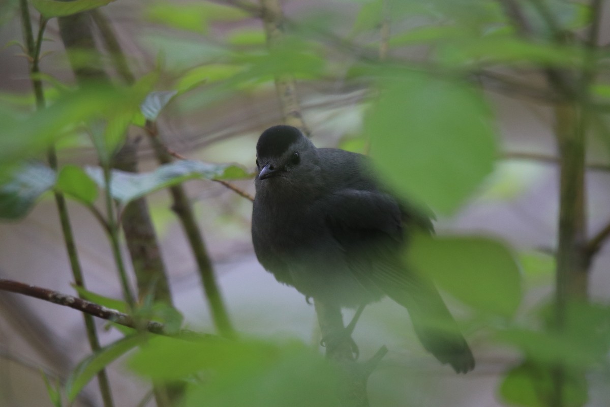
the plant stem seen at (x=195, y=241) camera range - 518 mm
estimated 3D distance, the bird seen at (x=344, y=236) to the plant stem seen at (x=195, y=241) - 88 mm
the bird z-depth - 519 mm
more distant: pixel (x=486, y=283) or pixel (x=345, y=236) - Pixel (x=345, y=236)
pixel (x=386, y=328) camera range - 290 mm
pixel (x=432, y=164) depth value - 250 mm
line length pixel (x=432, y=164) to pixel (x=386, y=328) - 66 mm
